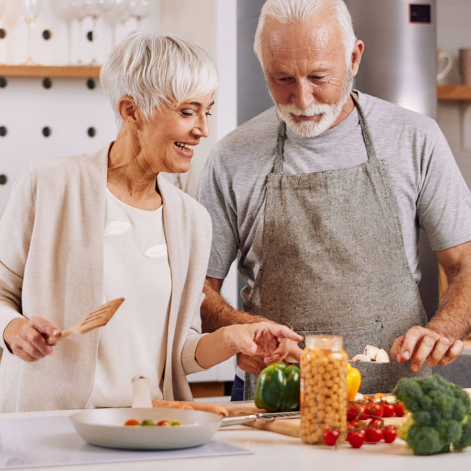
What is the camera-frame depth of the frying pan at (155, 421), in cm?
169.1
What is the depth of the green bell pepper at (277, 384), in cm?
202.4
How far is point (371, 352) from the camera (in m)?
2.157
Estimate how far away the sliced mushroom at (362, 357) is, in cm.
213.6
